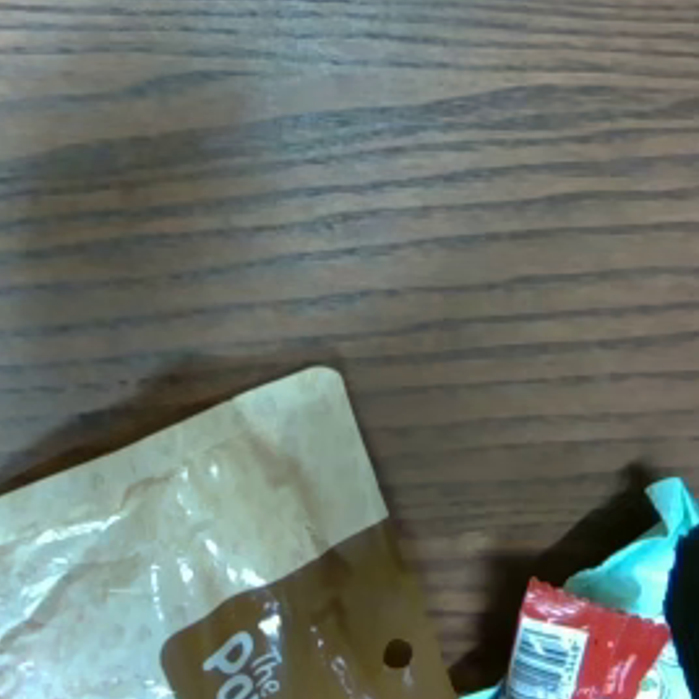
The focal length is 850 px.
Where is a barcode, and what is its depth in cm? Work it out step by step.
Pixel: (546, 663)
Opposite edges: (513, 670), (574, 686)
Apparent size = sqrt((574 - 513)^2 + (686 - 670)^2) = 63 px
True size: about 1.4 cm
Depth = focal length * true size / apparent size = 850 * 1.4 / 63 = 18.9 cm
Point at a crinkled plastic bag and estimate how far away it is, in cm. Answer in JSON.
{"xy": [176, 588], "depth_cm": 19.7}
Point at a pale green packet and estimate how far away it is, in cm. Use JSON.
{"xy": [627, 585], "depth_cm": 20.3}
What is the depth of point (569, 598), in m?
0.198
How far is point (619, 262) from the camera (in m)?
0.217
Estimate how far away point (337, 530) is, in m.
0.209
